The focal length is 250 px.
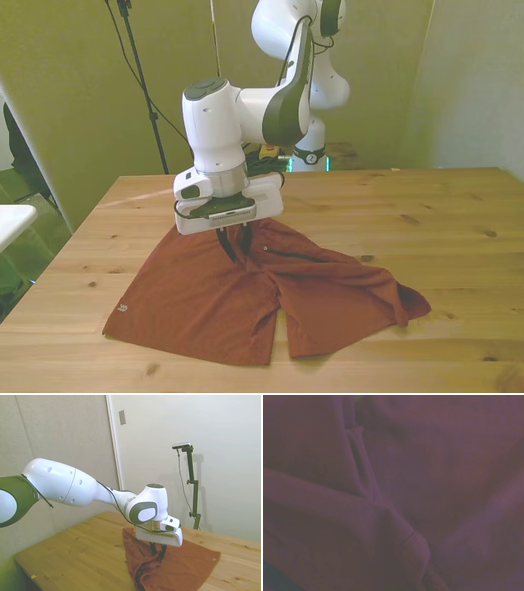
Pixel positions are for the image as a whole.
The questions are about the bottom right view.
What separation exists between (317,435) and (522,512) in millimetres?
129

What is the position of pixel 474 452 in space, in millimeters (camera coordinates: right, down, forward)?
(52, -27, 161)

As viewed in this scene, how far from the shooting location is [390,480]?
0.16 metres

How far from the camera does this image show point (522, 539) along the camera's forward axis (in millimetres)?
152

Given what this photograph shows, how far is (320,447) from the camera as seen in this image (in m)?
0.14

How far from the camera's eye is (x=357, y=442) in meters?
0.15

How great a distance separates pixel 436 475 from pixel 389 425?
0.04 m

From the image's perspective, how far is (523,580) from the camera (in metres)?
0.15

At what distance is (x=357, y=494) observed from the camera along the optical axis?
13.9 centimetres

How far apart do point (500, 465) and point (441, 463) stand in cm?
3.7

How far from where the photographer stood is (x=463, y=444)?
16.2 cm

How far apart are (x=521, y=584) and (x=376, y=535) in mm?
91

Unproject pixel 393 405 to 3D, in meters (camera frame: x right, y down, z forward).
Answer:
(0.001, -0.059, 0.165)

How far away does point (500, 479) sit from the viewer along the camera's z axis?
158 millimetres
